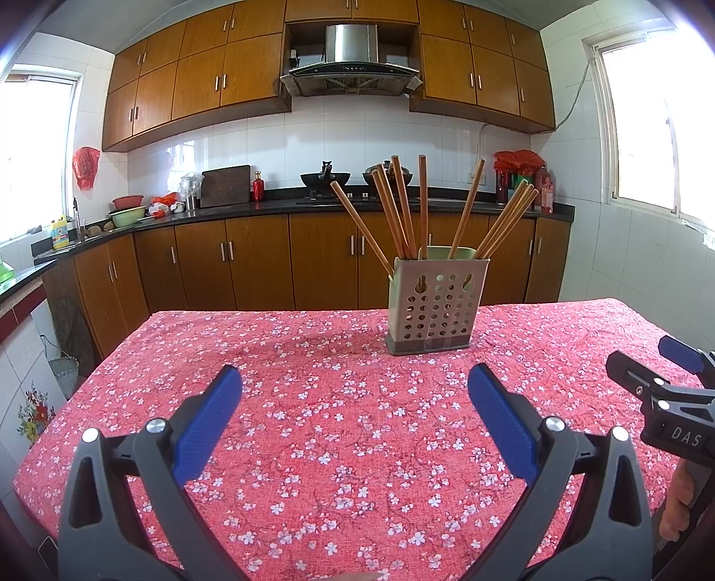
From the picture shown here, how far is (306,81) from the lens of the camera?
1349 mm

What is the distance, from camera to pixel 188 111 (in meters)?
1.30

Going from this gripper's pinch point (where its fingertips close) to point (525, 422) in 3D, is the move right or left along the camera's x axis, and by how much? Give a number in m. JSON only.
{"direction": "right", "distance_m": 0.053}

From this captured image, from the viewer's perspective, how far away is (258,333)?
0.43 meters

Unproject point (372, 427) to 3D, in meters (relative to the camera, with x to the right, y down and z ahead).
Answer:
(0.017, 0.139, 0.256)

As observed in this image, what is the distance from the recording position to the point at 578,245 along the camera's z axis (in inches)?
56.90

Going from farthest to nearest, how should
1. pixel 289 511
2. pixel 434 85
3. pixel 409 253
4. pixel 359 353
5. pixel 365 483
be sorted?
pixel 434 85 > pixel 359 353 > pixel 409 253 > pixel 365 483 > pixel 289 511

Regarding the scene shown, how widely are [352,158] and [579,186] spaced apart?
1682 millimetres

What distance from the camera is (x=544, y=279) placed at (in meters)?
1.63

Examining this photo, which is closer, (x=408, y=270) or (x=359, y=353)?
(x=408, y=270)

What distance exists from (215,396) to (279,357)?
0.30 metres

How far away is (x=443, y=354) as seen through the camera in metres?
0.38

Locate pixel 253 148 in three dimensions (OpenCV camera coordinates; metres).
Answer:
(-0.771, -1.077, 1.765)

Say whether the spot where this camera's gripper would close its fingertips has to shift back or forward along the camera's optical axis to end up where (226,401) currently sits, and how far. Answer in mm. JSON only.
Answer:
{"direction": "back", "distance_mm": 40}

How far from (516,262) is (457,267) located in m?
1.55

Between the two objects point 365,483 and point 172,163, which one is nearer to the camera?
point 365,483

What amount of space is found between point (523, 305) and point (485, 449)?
415 mm

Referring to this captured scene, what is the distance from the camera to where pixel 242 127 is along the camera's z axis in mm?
1696

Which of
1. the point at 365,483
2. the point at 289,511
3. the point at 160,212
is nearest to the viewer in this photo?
the point at 289,511

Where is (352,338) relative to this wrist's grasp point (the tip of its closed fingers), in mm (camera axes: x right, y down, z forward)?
(-5, 37, 289)

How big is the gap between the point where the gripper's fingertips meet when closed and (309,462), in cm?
15.2

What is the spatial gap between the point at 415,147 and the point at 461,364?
1.91 meters

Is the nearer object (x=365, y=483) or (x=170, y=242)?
(x=365, y=483)

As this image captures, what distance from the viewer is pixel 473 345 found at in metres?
0.40

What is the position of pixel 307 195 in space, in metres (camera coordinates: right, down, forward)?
(-0.355, -0.704, 1.899)

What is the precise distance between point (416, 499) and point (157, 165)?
8.722ft

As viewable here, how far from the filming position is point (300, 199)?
1.73m
